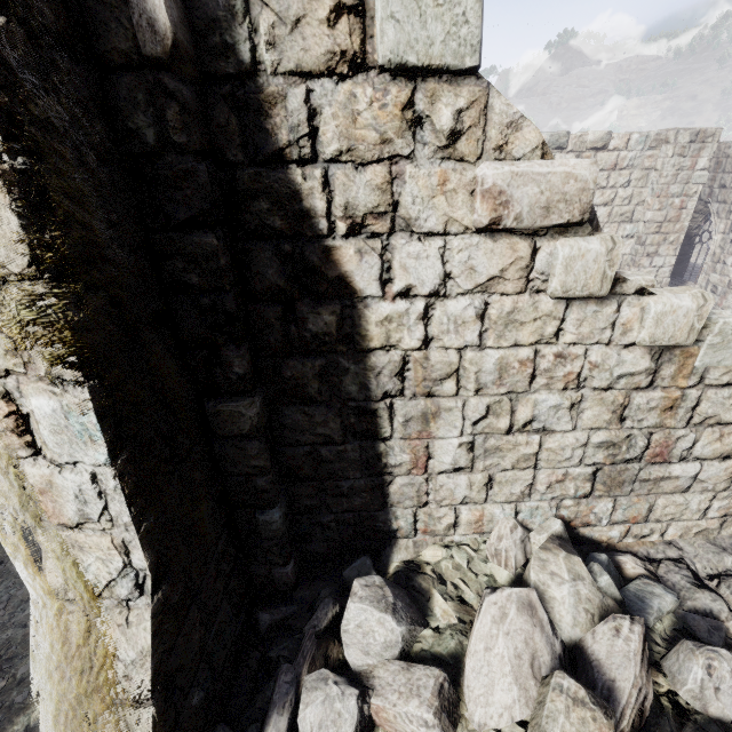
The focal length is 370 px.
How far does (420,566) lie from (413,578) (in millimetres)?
195

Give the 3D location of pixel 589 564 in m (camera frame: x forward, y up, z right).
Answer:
(3.08, -1.67, 1.88)

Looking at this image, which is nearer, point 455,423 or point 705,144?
point 455,423

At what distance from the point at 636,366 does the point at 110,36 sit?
3.85 meters

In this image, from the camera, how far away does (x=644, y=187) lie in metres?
10.7

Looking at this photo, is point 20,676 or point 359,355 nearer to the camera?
point 359,355

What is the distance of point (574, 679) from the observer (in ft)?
7.16

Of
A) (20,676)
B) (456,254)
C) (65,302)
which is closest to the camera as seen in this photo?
(65,302)

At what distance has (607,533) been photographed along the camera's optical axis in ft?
12.6

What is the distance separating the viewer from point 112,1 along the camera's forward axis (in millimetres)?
1615

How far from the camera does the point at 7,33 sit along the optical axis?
1174 millimetres

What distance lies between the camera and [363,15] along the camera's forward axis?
186 centimetres

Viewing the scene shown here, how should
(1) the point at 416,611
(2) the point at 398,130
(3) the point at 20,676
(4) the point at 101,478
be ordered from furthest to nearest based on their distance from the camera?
(3) the point at 20,676, (1) the point at 416,611, (2) the point at 398,130, (4) the point at 101,478

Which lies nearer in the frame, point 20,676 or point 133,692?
point 133,692

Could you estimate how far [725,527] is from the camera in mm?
3891

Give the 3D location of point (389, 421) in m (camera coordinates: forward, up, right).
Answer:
(3.02, -0.46, 0.19)

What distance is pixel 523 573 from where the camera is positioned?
3311 millimetres

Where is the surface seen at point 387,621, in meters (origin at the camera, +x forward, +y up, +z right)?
(2.72, -1.90, 0.16)

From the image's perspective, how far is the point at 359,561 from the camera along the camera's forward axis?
3408mm

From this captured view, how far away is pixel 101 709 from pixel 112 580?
55cm

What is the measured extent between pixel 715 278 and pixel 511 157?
50.9ft

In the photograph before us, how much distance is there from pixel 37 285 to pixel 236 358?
3.67ft

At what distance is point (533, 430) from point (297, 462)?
2051 millimetres
